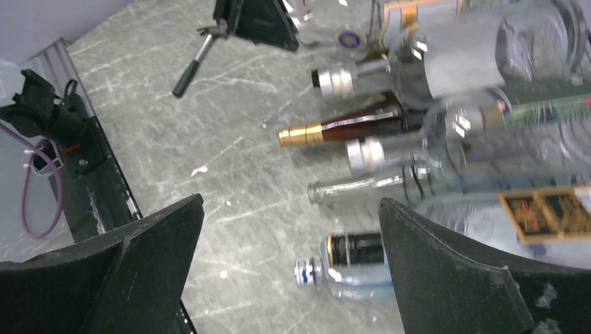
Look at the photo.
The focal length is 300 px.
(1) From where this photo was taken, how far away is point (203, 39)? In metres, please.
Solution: approximately 0.622m
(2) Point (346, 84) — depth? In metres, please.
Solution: approximately 0.321m
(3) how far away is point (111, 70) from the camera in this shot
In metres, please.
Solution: approximately 0.649m
